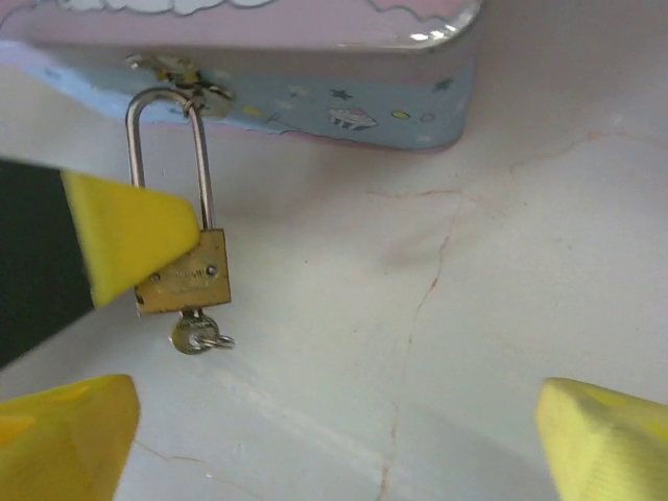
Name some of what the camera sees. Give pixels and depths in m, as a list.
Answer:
- cartoon tin (344, 104): 0.128 m

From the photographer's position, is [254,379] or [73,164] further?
[73,164]

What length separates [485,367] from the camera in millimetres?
145

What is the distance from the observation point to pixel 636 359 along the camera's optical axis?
13.2 centimetres

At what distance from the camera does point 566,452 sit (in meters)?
0.08

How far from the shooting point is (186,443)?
17.5 cm

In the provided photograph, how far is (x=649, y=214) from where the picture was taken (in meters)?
0.14

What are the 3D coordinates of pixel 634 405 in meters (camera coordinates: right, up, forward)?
(0.056, -0.029, 0.076)

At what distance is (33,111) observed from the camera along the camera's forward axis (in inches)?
8.71

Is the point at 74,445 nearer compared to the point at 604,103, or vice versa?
the point at 74,445

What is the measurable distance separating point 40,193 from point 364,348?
4.50 inches

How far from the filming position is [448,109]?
0.12 m

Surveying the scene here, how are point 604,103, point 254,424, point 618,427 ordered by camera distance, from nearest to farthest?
point 618,427
point 604,103
point 254,424

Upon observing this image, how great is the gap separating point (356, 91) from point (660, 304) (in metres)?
0.12

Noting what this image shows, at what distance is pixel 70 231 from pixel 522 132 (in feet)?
0.49

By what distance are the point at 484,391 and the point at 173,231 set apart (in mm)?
119

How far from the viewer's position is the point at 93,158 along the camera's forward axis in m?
0.21

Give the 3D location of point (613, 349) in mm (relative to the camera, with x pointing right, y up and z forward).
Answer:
(93, -33, 135)
